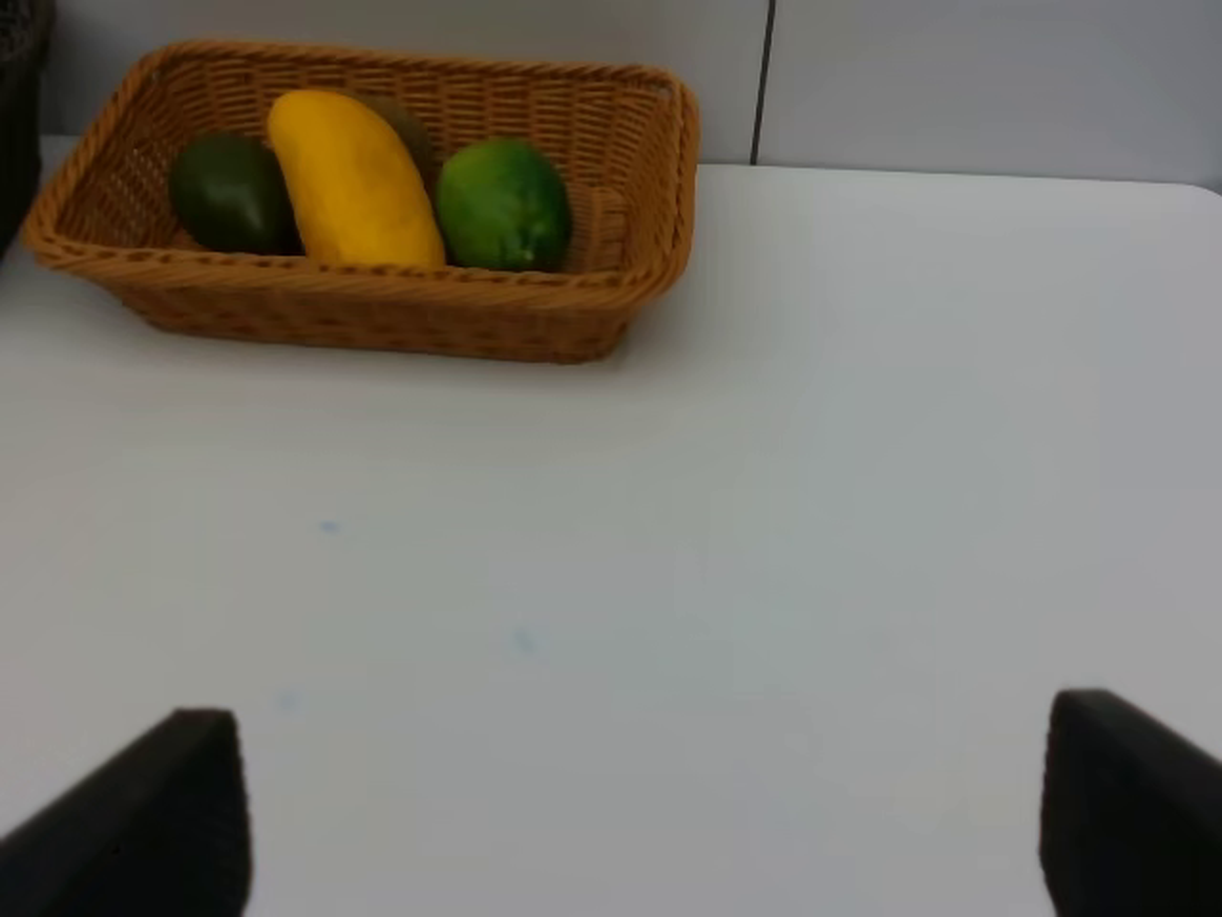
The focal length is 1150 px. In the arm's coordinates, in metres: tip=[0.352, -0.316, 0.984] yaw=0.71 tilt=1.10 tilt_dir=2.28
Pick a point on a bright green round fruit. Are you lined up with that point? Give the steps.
Bright green round fruit: at (503, 199)
Spot straight below the gripper: below the image
Error right in the image ~ -0.051 m
Error up in the image ~ 0.378 m
Image right, in the arm's axes = (cos(yaw), sin(yaw)) = (cos(0.71), sin(0.71)) = (0.758, 0.652)
Image up, in the arm's axes = (-sin(yaw), cos(yaw)) = (-0.652, 0.758)
Move = error right * image right + error up * image up = -0.051 * (0.758, 0.652) + 0.378 * (-0.652, 0.758) = (-0.285, 0.253) m
New position = tip + move = (0.352, -0.316) + (-0.285, 0.253) = (0.067, -0.063) m
Length of the move = sqrt((-0.285)**2 + 0.253**2) = 0.381 m
Lined up (within 0.02 m)? 0.381 >= 0.02, so no
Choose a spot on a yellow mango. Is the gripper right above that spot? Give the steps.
Yellow mango: at (363, 209)
Spot straight below the gripper: below the image
Error right in the image ~ -0.112 m
Error up in the image ~ 0.369 m
Image right, in the arm's axes = (cos(yaw), sin(yaw)) = (cos(0.71), sin(0.71)) = (0.758, 0.652)
Image up, in the arm's axes = (-sin(yaw), cos(yaw)) = (-0.652, 0.758)
Move = error right * image right + error up * image up = -0.112 * (0.758, 0.652) + 0.369 * (-0.652, 0.758) = (-0.325, 0.207) m
New position = tip + move = (0.352, -0.316) + (-0.325, 0.207) = (0.027, -0.109) m
Length of the move = sqrt((-0.325)**2 + 0.207**2) = 0.385 m
Lined up (within 0.02 m)? 0.385 >= 0.02, so no
